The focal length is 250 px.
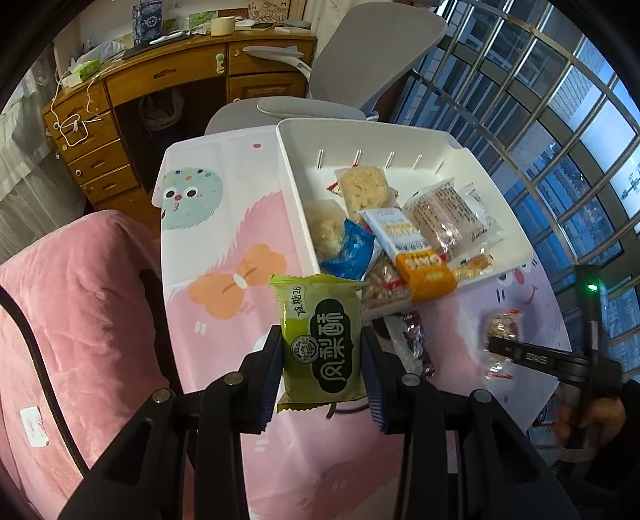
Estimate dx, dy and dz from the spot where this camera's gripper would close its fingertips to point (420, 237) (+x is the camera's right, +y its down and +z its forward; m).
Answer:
(0.099, -0.067, 0.092)

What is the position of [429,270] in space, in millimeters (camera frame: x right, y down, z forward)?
(93, -1, 192)

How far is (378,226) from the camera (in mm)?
230

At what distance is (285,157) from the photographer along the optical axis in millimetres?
224

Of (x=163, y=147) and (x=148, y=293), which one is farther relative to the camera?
(x=163, y=147)

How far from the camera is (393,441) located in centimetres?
20.9

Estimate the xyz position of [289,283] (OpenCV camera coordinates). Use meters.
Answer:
(-0.013, 0.006, 0.112)

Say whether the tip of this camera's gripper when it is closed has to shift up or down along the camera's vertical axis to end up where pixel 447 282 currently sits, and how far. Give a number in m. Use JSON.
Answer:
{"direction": "up", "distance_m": 0.025}

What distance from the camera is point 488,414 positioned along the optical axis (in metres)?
0.053

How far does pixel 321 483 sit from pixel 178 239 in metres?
0.316

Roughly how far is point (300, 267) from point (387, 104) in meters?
0.851

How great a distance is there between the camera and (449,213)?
0.275 metres

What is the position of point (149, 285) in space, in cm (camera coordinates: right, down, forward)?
(-47.4, 4.0, 57.1)

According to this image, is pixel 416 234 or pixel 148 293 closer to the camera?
pixel 416 234

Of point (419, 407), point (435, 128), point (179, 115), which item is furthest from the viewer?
point (179, 115)

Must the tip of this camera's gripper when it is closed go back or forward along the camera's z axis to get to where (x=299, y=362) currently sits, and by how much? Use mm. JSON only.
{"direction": "back", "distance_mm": 26}

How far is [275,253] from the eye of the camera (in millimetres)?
277

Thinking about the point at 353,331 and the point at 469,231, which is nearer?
the point at 353,331

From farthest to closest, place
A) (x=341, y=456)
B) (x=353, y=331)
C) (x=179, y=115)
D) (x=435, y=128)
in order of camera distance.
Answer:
(x=179, y=115) → (x=435, y=128) → (x=341, y=456) → (x=353, y=331)

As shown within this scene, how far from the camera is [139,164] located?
894mm

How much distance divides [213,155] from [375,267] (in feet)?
0.972

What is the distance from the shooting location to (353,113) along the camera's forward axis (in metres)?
0.442

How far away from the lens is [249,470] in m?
0.175

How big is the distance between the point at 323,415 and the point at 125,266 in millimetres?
507

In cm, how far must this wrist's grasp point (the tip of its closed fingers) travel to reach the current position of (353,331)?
2.8

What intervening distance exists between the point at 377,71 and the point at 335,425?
712 mm

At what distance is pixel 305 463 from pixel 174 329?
0.621ft
